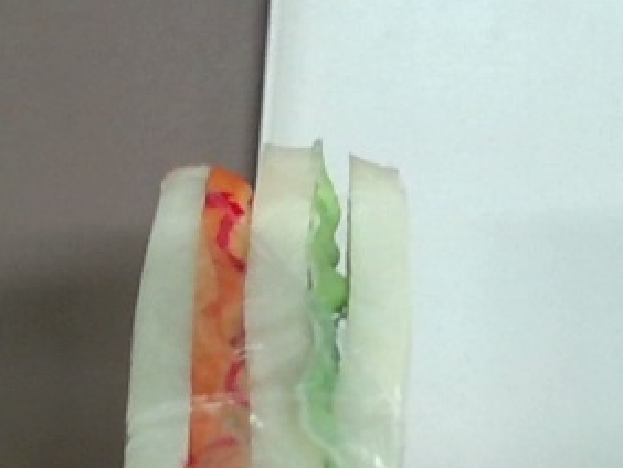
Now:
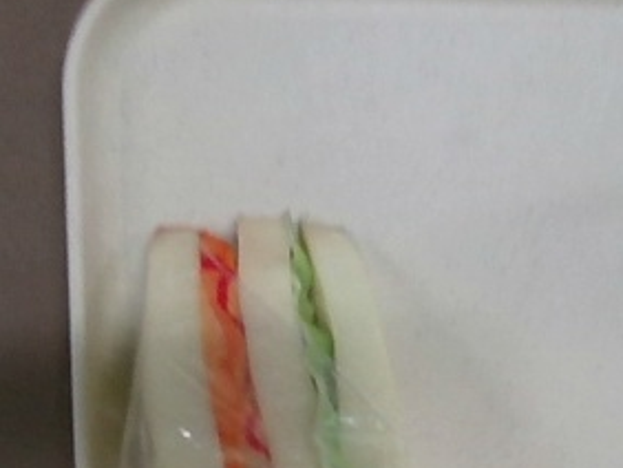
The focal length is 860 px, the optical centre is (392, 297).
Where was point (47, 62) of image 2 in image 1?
out of view
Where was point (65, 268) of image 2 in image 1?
[257, 87]
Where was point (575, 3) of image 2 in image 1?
out of view
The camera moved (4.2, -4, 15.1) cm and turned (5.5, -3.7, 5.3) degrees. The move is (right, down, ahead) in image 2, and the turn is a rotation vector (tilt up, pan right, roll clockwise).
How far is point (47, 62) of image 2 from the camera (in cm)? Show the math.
Match in image 1: out of view, so can't triangulate
Estimated depth ≈ 20.6 cm
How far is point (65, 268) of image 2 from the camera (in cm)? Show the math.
Match in image 1: (257, 87)
Lens distortion: small
Corrected for the turn = (257, 87) rotated by (-5.5, 3.7, -5.3) degrees = (301, 184)
Shift in x = 301 − 65 = 236 px
Pixels from centre = 301 − 392 = -91 px
Depth = (focal length × move right − pixels from centre × move ahead) ÷ shift = (860 × 4.2 − (-91) × 15.1) ÷ 236 = (3612 − (-1374.1)) ÷ 236 = 4986.1 ÷ 236 = 21.1 cm
